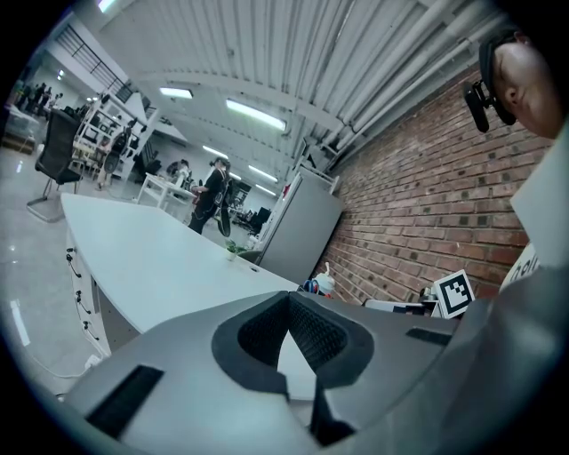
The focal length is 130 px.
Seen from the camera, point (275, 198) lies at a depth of four hundred eighty-nine centimetres.
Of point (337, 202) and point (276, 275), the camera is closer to point (276, 275).
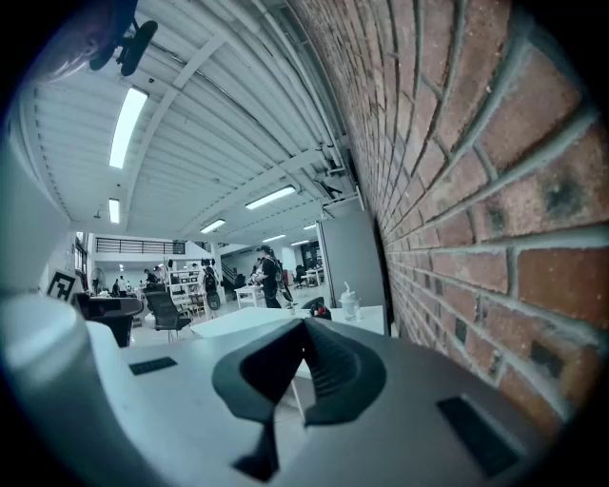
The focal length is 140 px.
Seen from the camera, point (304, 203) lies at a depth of four hundred fifty-two centimetres.
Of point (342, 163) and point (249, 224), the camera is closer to point (342, 163).
